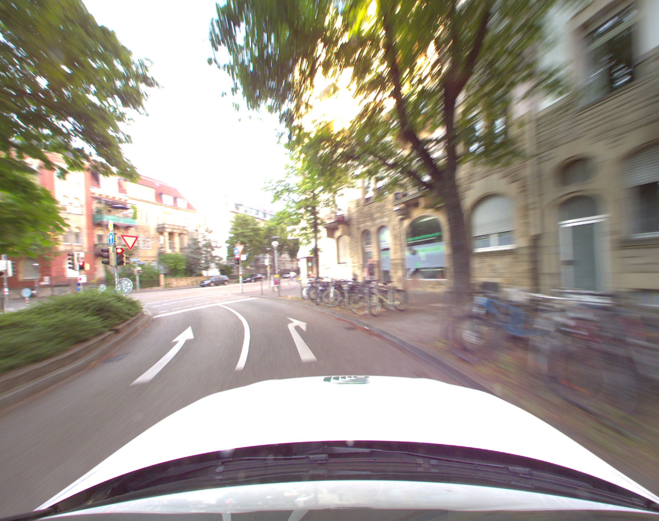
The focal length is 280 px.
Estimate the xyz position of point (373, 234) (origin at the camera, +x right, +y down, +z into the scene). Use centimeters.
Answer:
(271, -156, 1711)

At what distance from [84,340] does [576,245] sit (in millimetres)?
12680

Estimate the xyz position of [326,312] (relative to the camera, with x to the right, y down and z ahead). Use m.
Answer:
(-0.10, 1.89, 10.44)

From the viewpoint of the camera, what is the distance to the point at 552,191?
783 centimetres

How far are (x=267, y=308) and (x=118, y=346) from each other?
5531mm

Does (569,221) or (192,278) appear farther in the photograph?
(192,278)

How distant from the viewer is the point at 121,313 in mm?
8818

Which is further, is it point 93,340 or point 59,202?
point 59,202

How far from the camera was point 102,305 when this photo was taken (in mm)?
8423

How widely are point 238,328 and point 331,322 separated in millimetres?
2645

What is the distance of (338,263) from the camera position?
2063 centimetres

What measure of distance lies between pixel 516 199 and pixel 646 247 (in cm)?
357

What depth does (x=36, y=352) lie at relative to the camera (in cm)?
517

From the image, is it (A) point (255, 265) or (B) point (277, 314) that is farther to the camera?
(A) point (255, 265)

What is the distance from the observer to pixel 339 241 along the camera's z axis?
67.4 ft

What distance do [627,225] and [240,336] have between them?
960 centimetres

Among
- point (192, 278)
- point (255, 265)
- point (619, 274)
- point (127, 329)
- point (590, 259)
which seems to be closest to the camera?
point (619, 274)

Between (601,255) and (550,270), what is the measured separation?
4.04ft

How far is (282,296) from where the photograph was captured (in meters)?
16.5

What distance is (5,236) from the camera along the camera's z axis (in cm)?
605

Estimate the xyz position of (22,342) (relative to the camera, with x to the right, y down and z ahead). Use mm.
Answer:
(-5415, 1442, 5217)

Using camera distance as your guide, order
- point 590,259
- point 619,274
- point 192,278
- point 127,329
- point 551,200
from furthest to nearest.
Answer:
point 192,278, point 127,329, point 551,200, point 590,259, point 619,274

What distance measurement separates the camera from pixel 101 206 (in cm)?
4036
